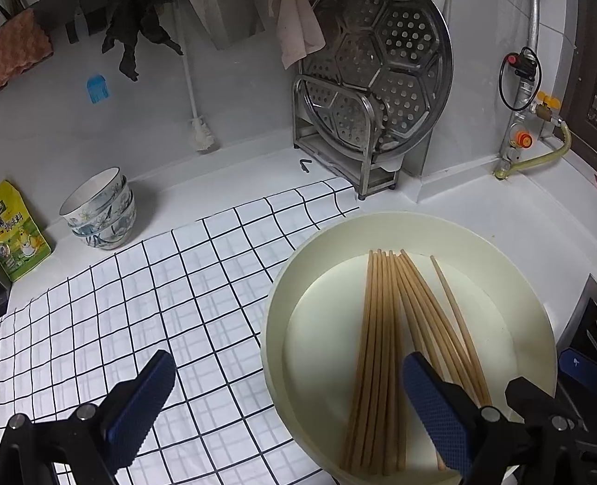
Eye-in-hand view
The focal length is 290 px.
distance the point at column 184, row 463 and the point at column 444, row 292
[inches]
I get 13.2 in.
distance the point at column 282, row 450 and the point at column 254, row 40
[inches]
I get 22.9 in.
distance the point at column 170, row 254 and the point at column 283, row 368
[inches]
I get 9.0 in.
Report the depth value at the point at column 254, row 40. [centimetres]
It's about 40.1 cm away.
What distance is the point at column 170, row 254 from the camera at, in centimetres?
The depth is 36.4 cm.
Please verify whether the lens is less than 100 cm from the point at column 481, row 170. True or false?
true
